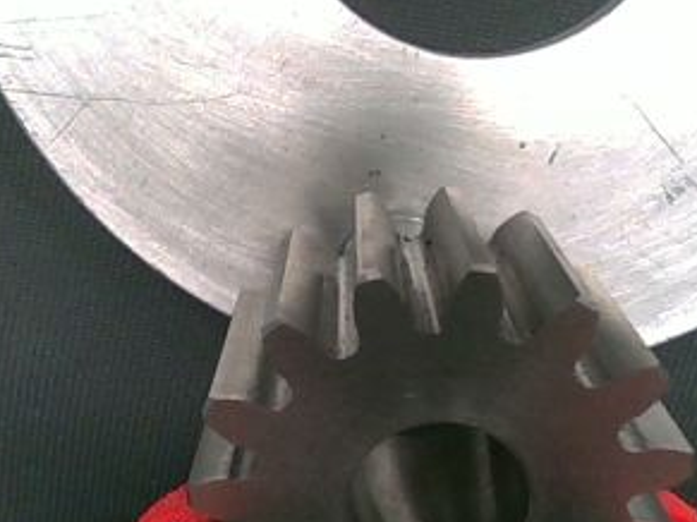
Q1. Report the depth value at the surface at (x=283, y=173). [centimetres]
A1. 11.7 cm from the camera.

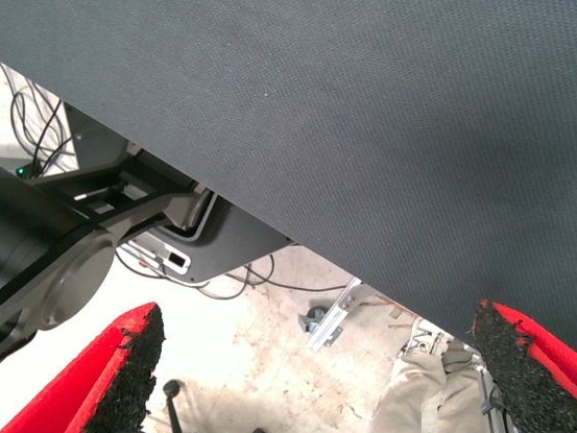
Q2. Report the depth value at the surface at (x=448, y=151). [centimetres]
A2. 11.4 cm from the camera.

